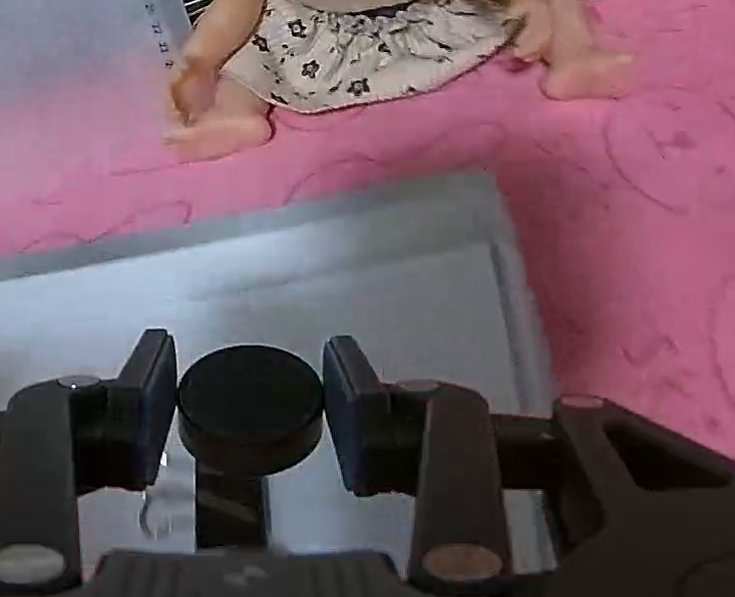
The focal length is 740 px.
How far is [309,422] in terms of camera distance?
122mm

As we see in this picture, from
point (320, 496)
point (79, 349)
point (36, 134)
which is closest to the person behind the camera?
point (320, 496)

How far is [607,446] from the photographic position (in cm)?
8.4

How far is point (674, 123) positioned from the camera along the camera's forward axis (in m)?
0.286

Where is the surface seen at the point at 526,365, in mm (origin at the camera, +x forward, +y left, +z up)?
(217, -47, -20)

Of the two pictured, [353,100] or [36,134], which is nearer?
[353,100]

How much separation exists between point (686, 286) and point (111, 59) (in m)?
0.289

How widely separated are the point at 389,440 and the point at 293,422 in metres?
0.026

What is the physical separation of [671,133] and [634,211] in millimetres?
47

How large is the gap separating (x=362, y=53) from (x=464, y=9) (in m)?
0.056

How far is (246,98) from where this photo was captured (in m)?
0.342

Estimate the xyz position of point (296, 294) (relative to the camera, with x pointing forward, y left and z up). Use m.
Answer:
(0.266, 0.025, 0.001)

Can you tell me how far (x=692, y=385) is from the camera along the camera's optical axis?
215mm

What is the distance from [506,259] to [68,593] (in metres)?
0.197

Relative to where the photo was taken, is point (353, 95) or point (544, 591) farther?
point (353, 95)

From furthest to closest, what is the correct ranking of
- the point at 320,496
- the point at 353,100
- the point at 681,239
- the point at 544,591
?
the point at 353,100 → the point at 681,239 → the point at 320,496 → the point at 544,591

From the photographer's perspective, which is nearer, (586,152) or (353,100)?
(586,152)

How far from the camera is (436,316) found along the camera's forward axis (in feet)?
0.813

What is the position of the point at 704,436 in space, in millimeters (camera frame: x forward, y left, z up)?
(204, -100, -44)

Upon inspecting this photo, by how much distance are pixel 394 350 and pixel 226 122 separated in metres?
0.154

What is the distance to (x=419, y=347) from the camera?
24.2 cm

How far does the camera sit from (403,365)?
0.239 m

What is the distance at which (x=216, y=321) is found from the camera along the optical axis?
0.266 meters
